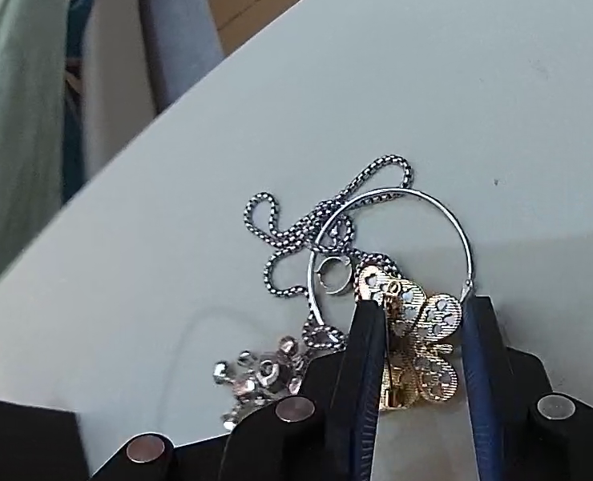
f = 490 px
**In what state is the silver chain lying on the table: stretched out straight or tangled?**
Tangled and looped

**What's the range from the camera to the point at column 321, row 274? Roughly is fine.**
about 152 mm

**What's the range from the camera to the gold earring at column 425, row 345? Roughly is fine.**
about 126 mm

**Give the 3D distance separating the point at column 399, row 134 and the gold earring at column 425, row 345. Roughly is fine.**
about 66 mm

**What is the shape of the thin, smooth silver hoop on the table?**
The thin silver hoop is round, like a circle.

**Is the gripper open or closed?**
The gripper is open, with its two jaws held apart.

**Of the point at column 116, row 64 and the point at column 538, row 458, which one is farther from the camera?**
the point at column 116, row 64

